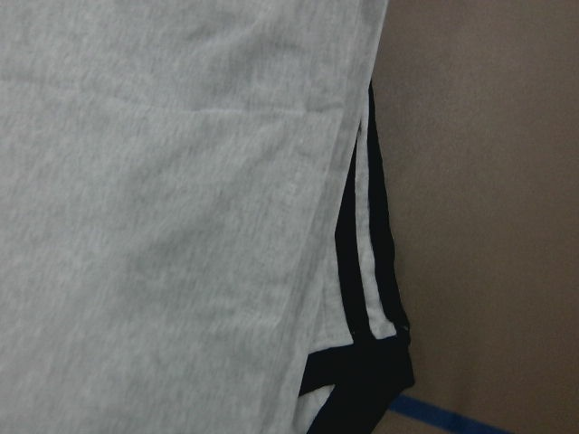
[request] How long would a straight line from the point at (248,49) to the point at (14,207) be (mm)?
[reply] ~153mm
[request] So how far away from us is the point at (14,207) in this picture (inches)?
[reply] 8.6in or so.
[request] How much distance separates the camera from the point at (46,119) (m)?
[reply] Maybe 0.227m.
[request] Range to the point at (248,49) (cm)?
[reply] I'd say 23.9cm.
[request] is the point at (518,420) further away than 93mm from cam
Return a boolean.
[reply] true
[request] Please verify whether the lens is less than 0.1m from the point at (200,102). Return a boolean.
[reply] false
